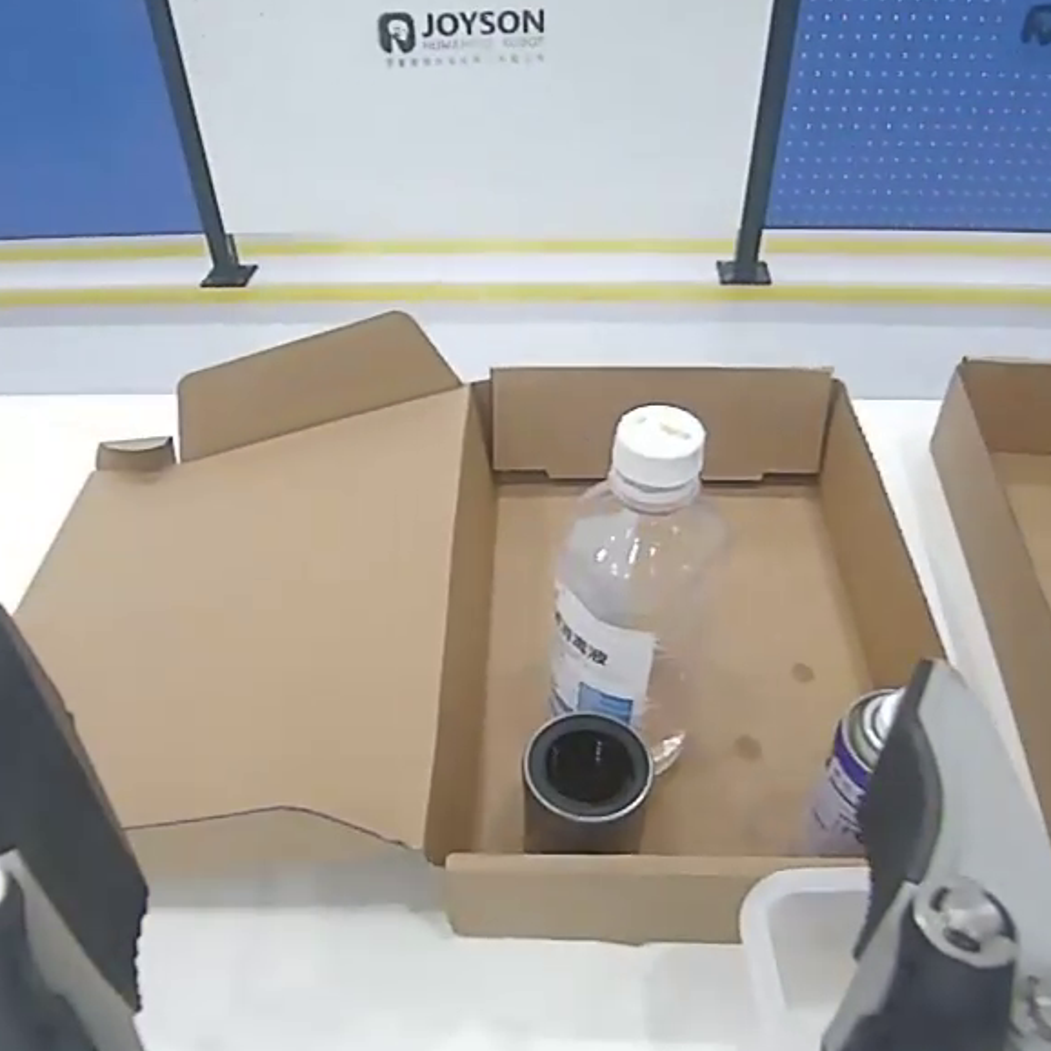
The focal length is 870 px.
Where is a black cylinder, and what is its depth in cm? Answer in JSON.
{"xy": [577, 795], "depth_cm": 35.2}
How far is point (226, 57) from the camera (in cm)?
213.8
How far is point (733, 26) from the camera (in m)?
1.972
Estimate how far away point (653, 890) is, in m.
0.324
